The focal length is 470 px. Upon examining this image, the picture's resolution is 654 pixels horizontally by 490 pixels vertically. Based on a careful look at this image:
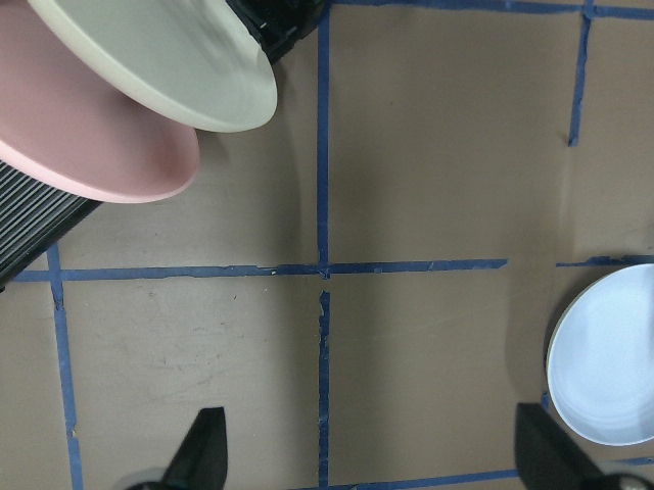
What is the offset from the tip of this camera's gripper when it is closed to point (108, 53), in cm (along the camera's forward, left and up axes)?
(6.3, 11.7, 14.9)

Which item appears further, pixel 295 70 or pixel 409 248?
pixel 409 248

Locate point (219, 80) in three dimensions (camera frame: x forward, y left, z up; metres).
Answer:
(0.310, 0.074, 0.108)

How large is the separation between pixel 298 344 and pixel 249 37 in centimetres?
27.7

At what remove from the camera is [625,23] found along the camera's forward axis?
1.457ft

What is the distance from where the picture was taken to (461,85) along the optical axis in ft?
1.424

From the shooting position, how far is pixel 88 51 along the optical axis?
0.721ft

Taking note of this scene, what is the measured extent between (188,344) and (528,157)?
0.371 m

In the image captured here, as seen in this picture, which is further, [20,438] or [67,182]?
[20,438]

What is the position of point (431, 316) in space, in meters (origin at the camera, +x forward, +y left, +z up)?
(0.474, -0.101, -0.073)

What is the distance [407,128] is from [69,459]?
1.474 ft

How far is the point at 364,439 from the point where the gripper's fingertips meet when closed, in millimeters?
360

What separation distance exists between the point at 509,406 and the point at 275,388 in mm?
252

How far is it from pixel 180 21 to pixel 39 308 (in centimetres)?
28.3

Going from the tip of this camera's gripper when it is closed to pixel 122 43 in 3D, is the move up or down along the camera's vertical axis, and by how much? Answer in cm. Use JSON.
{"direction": "up", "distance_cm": 16.0}

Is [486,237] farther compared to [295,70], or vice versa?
[486,237]

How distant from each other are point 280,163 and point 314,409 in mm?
246

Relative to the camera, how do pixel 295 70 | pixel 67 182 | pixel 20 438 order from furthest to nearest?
pixel 20 438
pixel 295 70
pixel 67 182

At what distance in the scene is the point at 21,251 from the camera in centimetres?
38.9

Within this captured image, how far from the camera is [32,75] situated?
0.911 ft

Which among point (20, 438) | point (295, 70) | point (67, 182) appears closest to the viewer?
point (67, 182)

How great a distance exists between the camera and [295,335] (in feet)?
1.504

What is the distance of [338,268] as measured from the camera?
452 millimetres

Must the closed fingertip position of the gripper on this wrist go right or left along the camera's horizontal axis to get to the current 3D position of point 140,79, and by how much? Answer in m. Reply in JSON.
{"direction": "left", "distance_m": 0.106}

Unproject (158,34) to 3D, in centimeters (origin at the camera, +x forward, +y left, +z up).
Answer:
(27.8, 10.2, 12.4)

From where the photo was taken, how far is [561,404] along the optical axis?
0.499 m

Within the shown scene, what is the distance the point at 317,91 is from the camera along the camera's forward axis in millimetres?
418
